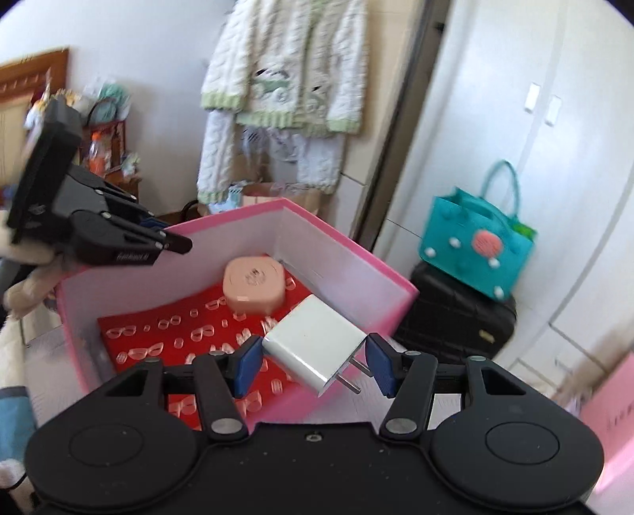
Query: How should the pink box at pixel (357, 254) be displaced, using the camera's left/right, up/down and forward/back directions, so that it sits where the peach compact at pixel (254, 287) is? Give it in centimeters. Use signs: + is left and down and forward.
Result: [11.6, 3.8, 1.0]
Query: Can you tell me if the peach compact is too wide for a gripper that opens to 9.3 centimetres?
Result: no
